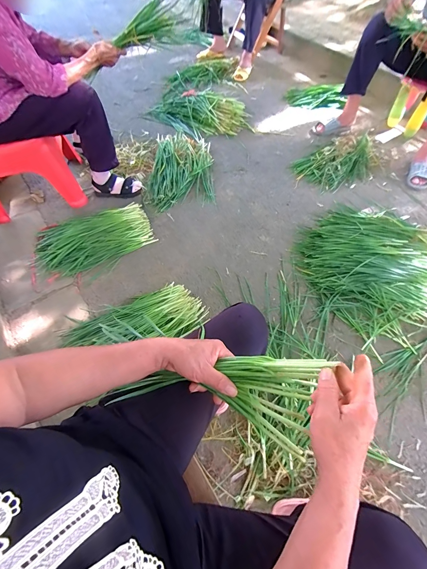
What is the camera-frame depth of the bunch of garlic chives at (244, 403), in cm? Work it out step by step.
Edges: (102, 398), (303, 454)
Physical span across the view ~ 29.6 cm
Span in pixels = sqrt((303 - 102)**2 + (454 - 398)**2) = 209 px
Focal length ~ 260 px
Depth = focal length * physical span / span in pixels = 260 * 29.6 / 209 = 36.8 cm
